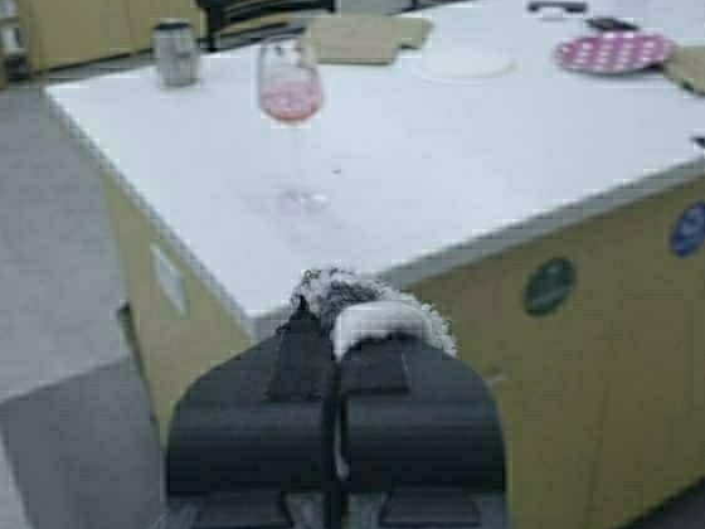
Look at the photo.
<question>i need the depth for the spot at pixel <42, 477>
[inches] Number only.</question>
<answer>70.2</answer>
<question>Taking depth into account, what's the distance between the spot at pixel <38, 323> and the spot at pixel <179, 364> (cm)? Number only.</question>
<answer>120.4</answer>
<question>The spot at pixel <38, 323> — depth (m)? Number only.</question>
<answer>2.293</answer>
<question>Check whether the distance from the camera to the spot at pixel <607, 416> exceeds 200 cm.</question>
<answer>Nope</answer>
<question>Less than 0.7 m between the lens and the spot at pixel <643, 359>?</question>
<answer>Nope</answer>
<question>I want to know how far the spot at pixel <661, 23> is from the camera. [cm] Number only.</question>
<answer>167.6</answer>
